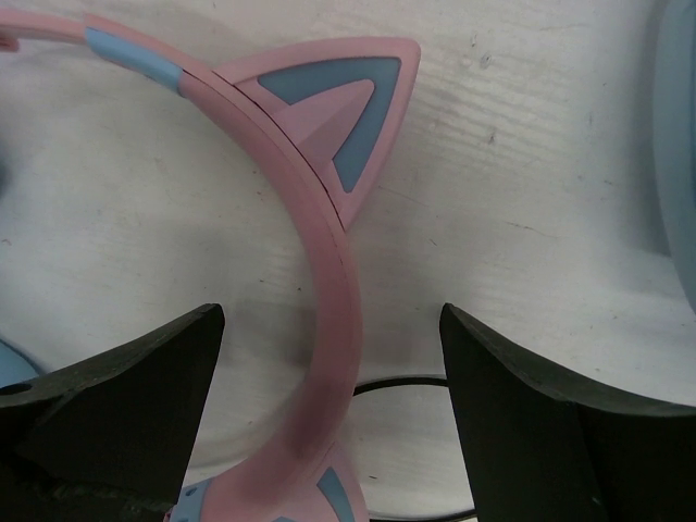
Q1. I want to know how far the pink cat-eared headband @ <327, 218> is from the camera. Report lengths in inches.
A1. ~4.5 inches

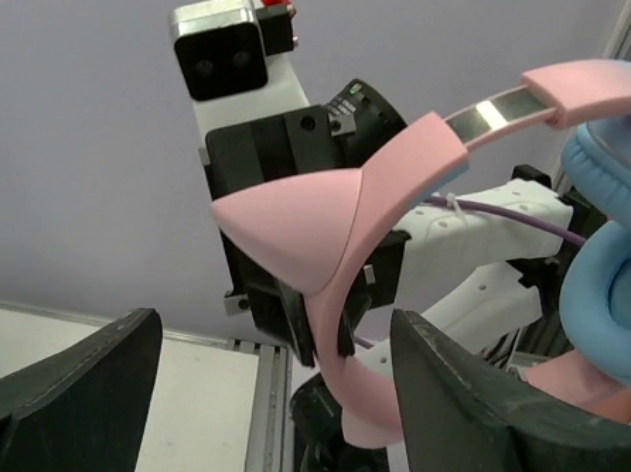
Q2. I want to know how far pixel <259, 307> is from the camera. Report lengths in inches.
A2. ~10.8 inches

